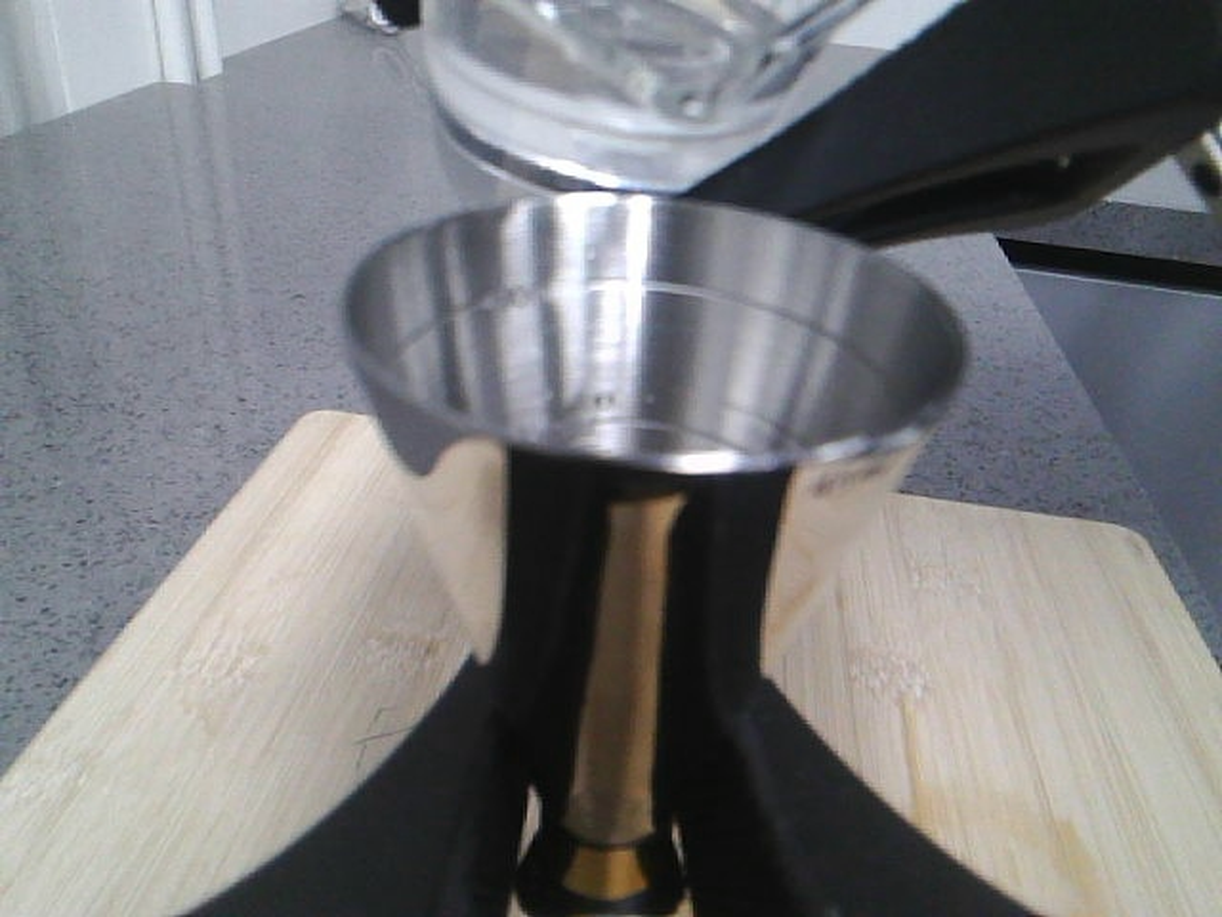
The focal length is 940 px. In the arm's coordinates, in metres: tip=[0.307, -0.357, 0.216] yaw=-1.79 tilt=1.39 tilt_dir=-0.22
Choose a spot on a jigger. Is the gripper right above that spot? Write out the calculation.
Jigger: pixel (648, 411)
Going straight down, the gripper lands at: (608, 688)
Error right in the picture ≈ 0.002 m
Error up in the picture ≈ -0.001 m
Picture right, in the arm's axes = (cos(yaw), sin(yaw)) = (cos(-1.79), sin(-1.79)) = (-0.217, -0.976)
Picture up, in the arm's axes = (-sin(yaw), cos(yaw)) = (0.976, -0.217)
Move = error right · picture right + error up · picture up = 0.002 · (-0.217, -0.976) + (-0.001) · (0.976, -0.217) = (-0.001, -0.002) m
New position = tip + move = (0.307, -0.357) + (-0.001, -0.002) = (0.306, -0.359) m
Distance to move = √((-0.001)² + (-0.002)²) = 0.002 m
Lined up (within 0.02 m)? 0.002 < 0.02, so yes
